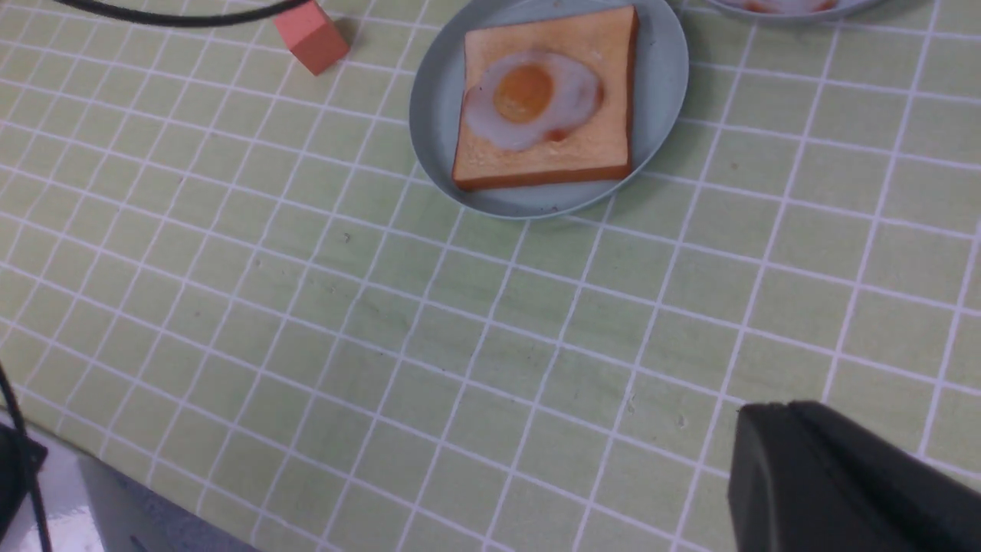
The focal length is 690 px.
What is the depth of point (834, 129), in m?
0.401
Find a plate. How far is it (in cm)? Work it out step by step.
Position in the image: (536, 202)
Edge pixels: (410, 109), (680, 109)
Apparent size = 680 - 410 = 270 px
Actual size ≈ 18.1 cm
Depth = focal length × actual size / apparent size = 690 × 18.1 / 270 = 46.3 cm
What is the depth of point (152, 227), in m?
0.545
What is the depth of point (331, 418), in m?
0.445
